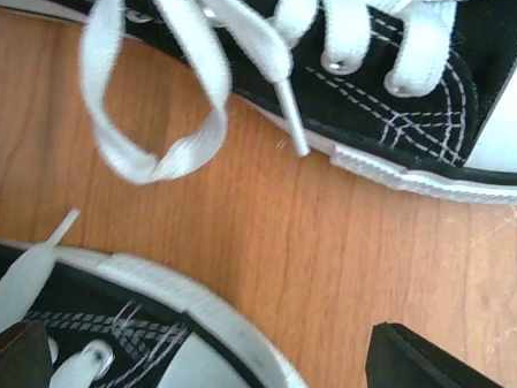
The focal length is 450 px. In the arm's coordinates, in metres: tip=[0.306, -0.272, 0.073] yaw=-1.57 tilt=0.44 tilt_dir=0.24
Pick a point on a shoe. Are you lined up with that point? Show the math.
Shoe: pixel (305, 17)
Spot straight below the gripper: (223, 301)
Error right in the picture ≈ 0.022 m
Error up in the picture ≈ 0.073 m
Picture right, in the arm's axes = (cos(yaw), sin(yaw)) = (cos(-1.57), sin(-1.57)) = (0.001, -1.000)
Picture up, in the arm's axes = (-sin(yaw), cos(yaw)) = (1.000, 0.001)
Move = error right * picture right + error up * picture up = 0.022 * (0.001, -1.000) + 0.073 * (1.000, 0.001) = (0.073, -0.022) m
Goal = tip + move = (0.306, -0.272) + (0.073, -0.022) = (0.379, -0.294) m
Distance to move = sqrt(0.073^2 + (-0.022)^2) = 0.076 m
Lined up (within 0.02 m)? 0.076 >= 0.02, so no
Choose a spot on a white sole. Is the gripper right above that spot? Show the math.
White sole: pixel (356, 161)
Spot straight below the gripper: (223, 301)
Error right in the picture ≈ 0.039 m
Error up in the picture ≈ 0.041 m
Picture right, in the arm's axes = (cos(yaw), sin(yaw)) = (cos(-1.57), sin(-1.57)) = (0.001, -1.000)
Picture up, in the arm's axes = (-sin(yaw), cos(yaw)) = (1.000, 0.001)
Move = error right * picture right + error up * picture up = 0.039 * (0.001, -1.000) + 0.041 * (1.000, 0.001) = (0.041, -0.039) m
Goal = tip + move = (0.306, -0.272) + (0.041, -0.039) = (0.347, -0.311) m
Distance to move = sqrt(0.041^2 + (-0.039)^2) = 0.057 m
Lined up (within 0.02 m)? 0.057 >= 0.02, so no
